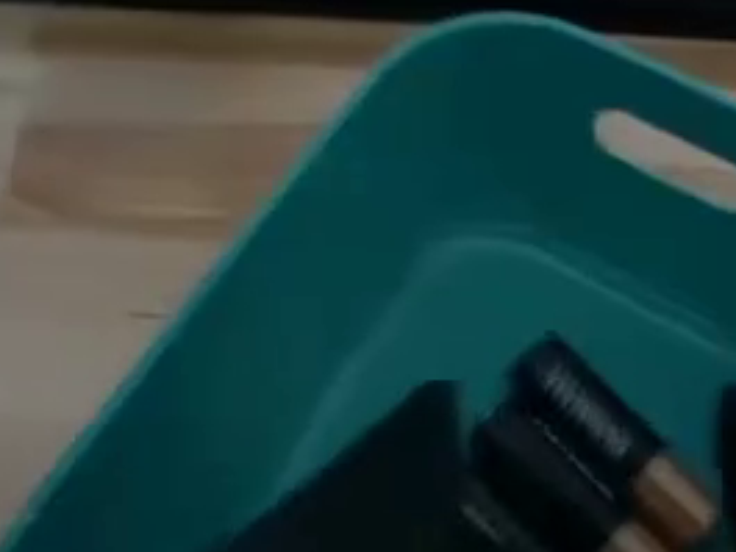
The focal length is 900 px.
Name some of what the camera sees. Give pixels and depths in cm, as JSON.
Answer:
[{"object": "teal bin", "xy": [448, 176], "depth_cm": 18.5}]

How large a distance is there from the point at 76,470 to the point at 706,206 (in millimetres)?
118

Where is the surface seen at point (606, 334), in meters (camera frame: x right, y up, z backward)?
(0.051, -0.012, -0.186)

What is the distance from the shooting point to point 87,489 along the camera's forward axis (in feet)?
0.432

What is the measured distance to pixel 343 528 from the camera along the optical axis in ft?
0.229

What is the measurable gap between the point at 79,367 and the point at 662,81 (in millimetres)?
132

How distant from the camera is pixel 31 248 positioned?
0.212 m

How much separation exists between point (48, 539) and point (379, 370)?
7.5cm

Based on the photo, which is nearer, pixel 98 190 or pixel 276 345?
pixel 276 345

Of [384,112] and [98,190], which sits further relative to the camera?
[98,190]

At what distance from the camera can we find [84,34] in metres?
0.239

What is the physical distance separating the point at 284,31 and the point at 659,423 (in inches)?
5.39

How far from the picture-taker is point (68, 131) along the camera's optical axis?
22.5 centimetres

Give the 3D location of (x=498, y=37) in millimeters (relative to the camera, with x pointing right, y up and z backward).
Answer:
(24, 43, -160)

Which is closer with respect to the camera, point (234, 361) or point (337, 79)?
point (234, 361)

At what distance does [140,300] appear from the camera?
0.205 meters

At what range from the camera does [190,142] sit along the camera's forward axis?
22.3 cm

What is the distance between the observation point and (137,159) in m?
0.222
